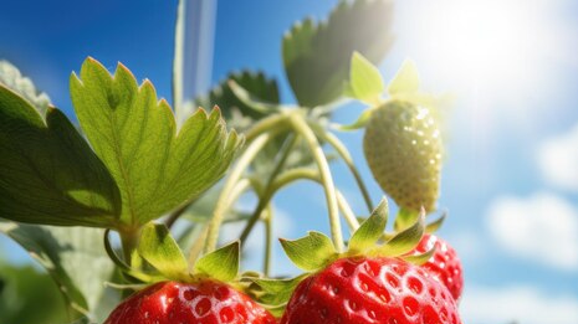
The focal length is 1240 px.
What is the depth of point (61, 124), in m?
0.20
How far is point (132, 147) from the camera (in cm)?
20.7
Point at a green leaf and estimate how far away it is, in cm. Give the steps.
Pixel: (148, 143)
Edges: (72, 75), (201, 191)
Size in pixels = √((201 - 72)² + (191 - 75)²) = 173 px
Actual size ≈ 2.9 cm
Distance = focal length · actual size / size in pixels = 1240 · 2.9 / 173 = 20.8 cm
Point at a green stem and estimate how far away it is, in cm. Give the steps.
Pixel: (325, 178)
Edges: (298, 114), (342, 251)
Size in pixels = √((342 - 298)² + (251 - 114)²) = 144 px
Actual size ≈ 2.6 cm
Distance = focal length · actual size / size in pixels = 1240 · 2.6 / 144 = 22.4 cm
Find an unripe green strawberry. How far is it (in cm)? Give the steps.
Pixel: (405, 153)
Edges: (390, 101), (419, 209)
Size in pixels = √((419 - 390)² + (209 - 101)²) = 112 px
Actual size ≈ 2.2 cm
Distance = focal length · actual size / size in pixels = 1240 · 2.2 / 112 = 24.4 cm
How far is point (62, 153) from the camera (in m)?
0.20
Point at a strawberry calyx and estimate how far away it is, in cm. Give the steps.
Pixel: (357, 247)
Edges: (250, 287), (441, 217)
Size in pixels = √((441 - 250)² + (287 - 217)²) = 203 px
Actual size ≈ 3.6 cm
Distance = focal length · actual size / size in pixels = 1240 · 3.6 / 203 = 22.0 cm
